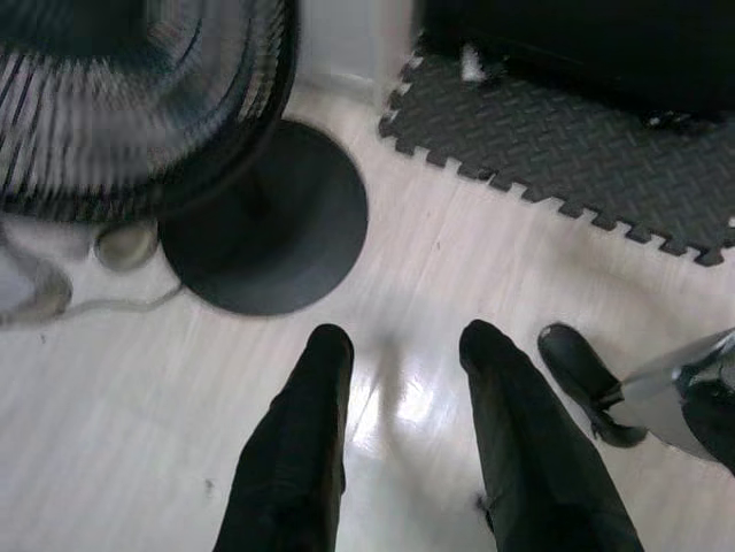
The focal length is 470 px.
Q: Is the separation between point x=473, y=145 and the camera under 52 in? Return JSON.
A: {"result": true}
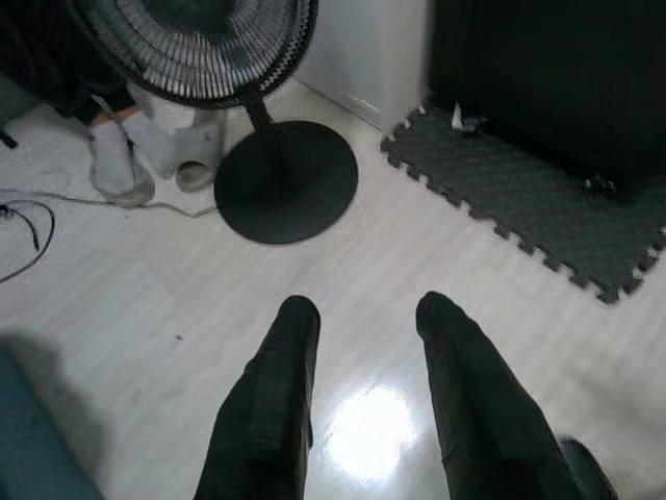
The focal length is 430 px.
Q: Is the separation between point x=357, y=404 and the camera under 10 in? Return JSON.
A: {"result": false}
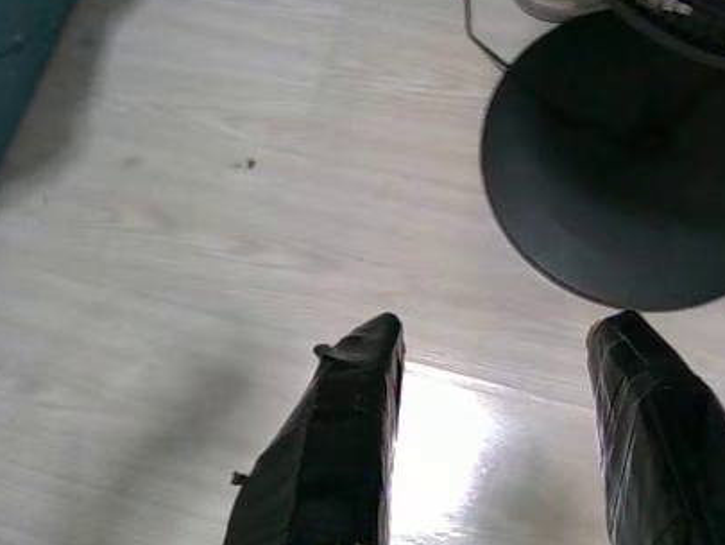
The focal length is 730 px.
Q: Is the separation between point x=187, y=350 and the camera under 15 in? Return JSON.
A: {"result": false}
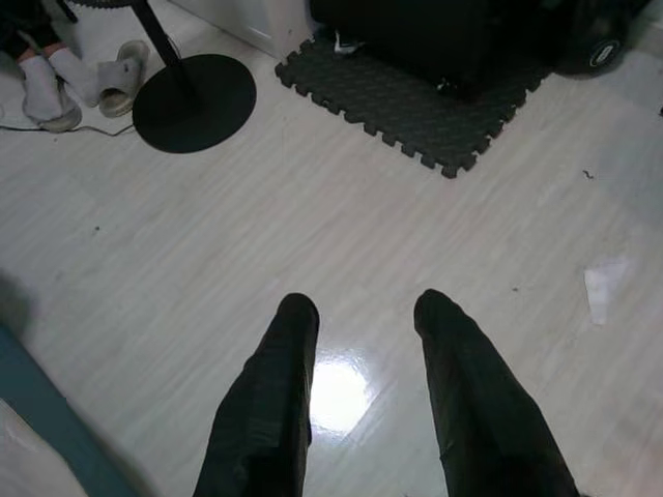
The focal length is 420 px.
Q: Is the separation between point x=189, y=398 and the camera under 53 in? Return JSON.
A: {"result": true}
